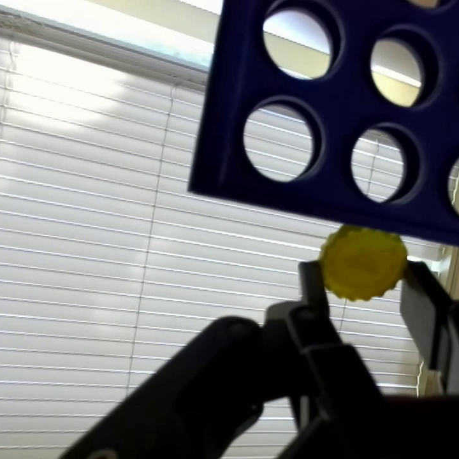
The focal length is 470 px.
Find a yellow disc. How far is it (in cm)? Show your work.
Location: (364, 263)
Edge pixels: (319, 256), (402, 273)
Span in the image = sqrt((402 - 319)^2 + (273 - 256)^2) = 85 px
Real span: about 3.0 cm
Distance = focal length * real span / span in the image = 470 * 3.0 / 85 = 16.6 cm
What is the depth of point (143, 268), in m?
0.65
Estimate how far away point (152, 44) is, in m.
0.64
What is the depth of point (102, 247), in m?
0.63
